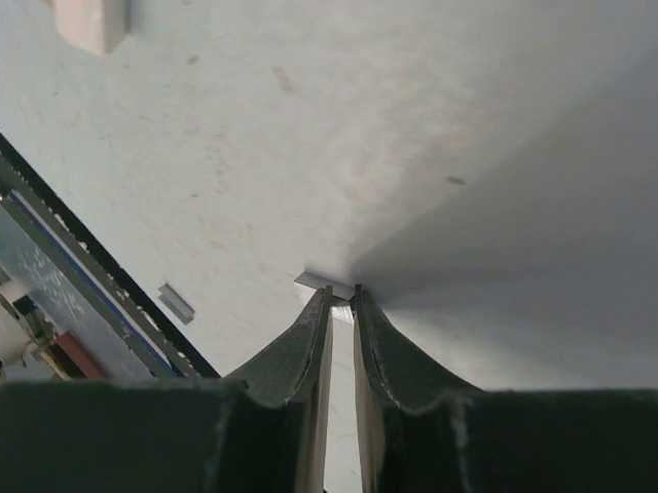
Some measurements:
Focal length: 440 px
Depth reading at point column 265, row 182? 15 cm
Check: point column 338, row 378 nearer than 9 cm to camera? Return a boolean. false
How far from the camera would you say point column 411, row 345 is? 9 cm
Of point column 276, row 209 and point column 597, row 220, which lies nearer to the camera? point column 597, row 220
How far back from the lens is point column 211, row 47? 13 cm
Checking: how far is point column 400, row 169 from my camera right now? 11 cm
